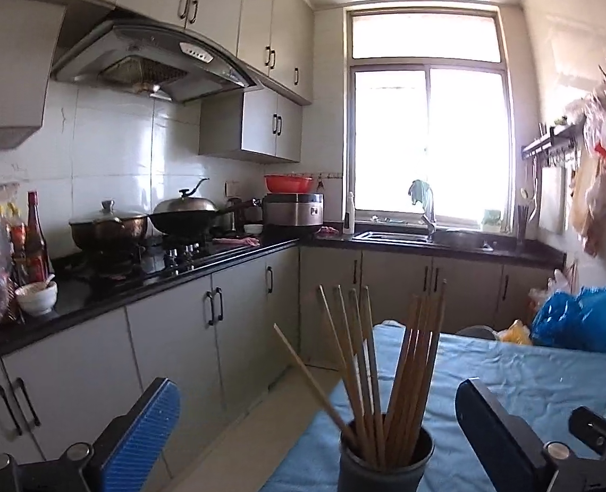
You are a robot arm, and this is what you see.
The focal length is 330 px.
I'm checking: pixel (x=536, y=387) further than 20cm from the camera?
yes
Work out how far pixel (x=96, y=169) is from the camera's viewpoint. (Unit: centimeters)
116.2cm
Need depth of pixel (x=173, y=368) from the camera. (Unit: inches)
37.2in
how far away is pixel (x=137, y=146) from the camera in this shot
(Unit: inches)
53.4in
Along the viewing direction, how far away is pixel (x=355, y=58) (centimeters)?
217.0cm
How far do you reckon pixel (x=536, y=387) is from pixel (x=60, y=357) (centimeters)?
99.6cm
